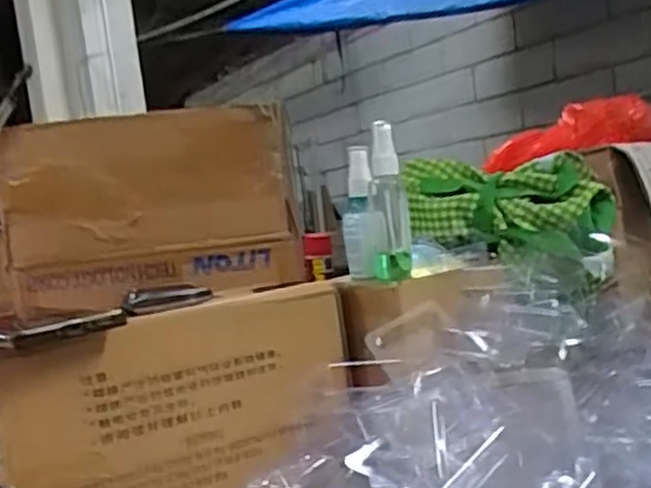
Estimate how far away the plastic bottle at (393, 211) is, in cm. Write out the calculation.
Endpoints: (381, 120), (396, 281)
Real size ≈ 14.3 cm
Size in the image = sqrt((396 - 381)^2 + (281 - 120)^2) = 162 px
Focal length ≈ 720 px
Depth = focal length * real size / size in the image = 720 * 14.3 / 162 = 63.6 cm
